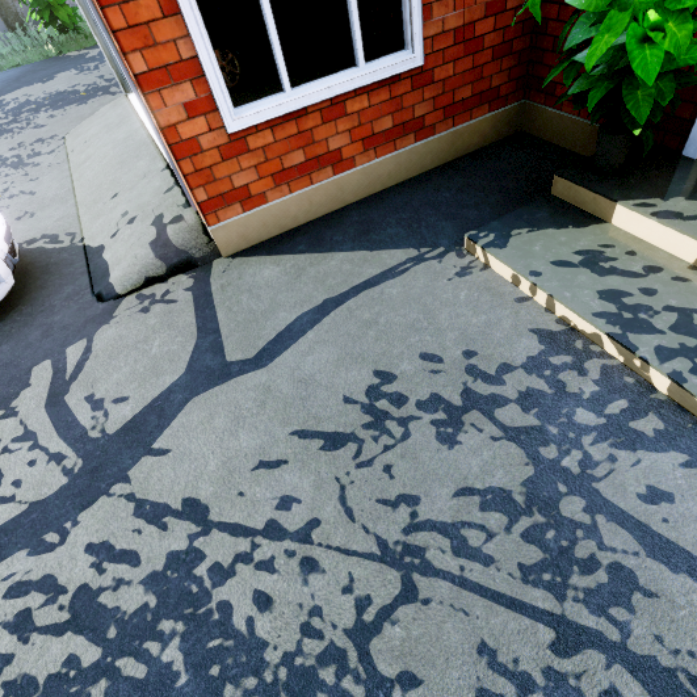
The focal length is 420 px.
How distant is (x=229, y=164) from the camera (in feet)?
13.0

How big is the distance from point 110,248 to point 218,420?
286 cm

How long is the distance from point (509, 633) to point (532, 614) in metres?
0.14

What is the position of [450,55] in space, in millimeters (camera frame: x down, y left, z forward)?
(-2878, -1029, 4279)

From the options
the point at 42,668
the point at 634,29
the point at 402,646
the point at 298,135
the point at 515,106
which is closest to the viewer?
the point at 402,646

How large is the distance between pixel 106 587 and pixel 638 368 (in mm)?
3470

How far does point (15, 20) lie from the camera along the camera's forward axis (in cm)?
1383

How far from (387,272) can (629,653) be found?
10.1 ft

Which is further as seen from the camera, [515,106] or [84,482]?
[515,106]

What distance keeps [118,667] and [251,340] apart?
7.33 feet

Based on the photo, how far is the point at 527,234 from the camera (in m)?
3.59

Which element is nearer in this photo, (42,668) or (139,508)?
(42,668)

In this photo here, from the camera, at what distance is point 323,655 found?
1941 mm

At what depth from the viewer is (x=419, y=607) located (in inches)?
78.5

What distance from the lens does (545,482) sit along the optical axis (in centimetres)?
228

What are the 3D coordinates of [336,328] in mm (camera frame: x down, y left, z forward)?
(-152, 84, 3452)

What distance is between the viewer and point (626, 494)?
7.06 ft

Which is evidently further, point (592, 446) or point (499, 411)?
point (499, 411)

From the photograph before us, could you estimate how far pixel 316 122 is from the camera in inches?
161

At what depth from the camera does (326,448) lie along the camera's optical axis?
271 cm

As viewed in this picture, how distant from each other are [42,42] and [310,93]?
47.5 ft

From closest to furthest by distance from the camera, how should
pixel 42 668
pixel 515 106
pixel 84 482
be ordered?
pixel 42 668, pixel 84 482, pixel 515 106

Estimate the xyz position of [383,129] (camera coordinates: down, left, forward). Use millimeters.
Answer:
(-2223, -380, 4418)
